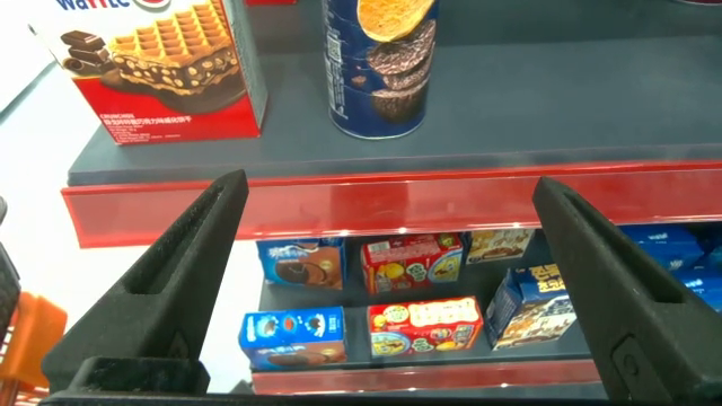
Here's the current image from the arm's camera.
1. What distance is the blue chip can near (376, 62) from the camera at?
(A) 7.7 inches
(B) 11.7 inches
(A) 7.7 inches
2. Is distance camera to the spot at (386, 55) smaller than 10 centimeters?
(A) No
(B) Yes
(A) No
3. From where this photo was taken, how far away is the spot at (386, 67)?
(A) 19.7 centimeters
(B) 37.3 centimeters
(A) 19.7 centimeters
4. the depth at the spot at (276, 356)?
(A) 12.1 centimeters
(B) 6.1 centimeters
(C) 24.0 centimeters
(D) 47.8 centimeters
(D) 47.8 centimeters
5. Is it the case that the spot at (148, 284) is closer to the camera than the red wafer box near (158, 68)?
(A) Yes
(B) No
(A) Yes
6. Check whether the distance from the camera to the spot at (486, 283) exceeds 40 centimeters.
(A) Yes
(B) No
(A) Yes
